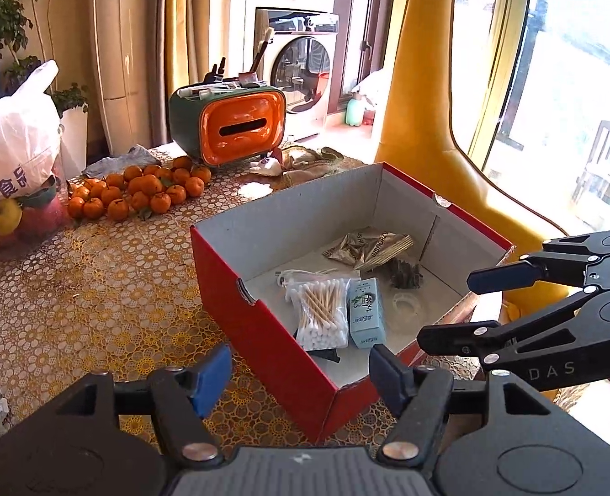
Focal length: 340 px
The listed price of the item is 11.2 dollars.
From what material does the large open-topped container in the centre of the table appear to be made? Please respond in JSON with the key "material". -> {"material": "cardboard"}
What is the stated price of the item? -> 11.2 dollars
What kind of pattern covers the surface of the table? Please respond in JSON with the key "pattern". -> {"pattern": "floral"}
Compared with the light blue carton at (366,313), is pixel (539,166) farther from the camera? (Y/N) -> Y
Between pixel (137,162) and the red cardboard box at (258,330), which is further from where the shot was taken? Reply in plain English. -> Pixel (137,162) is farther.
Where along the depth axis is pixel (234,88), counting from the camera? Measure in mm. Reply in plain English. -> 590 millimeters.
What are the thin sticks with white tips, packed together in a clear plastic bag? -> Cotton swabs
